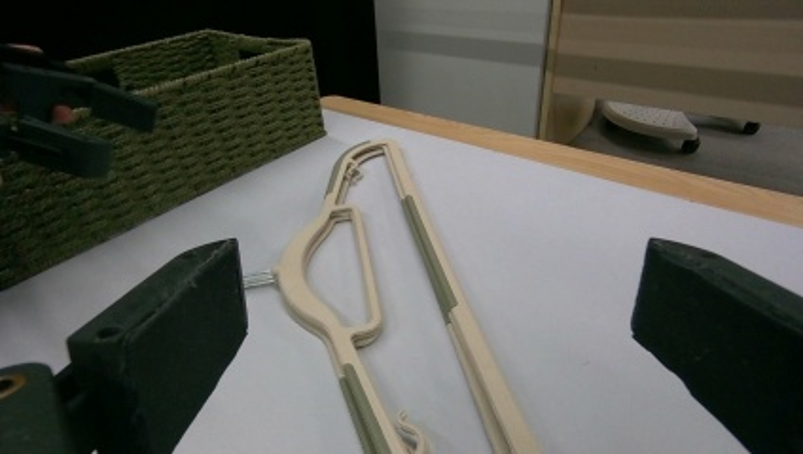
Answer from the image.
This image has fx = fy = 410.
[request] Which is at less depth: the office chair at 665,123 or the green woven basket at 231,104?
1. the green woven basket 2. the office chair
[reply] 1.
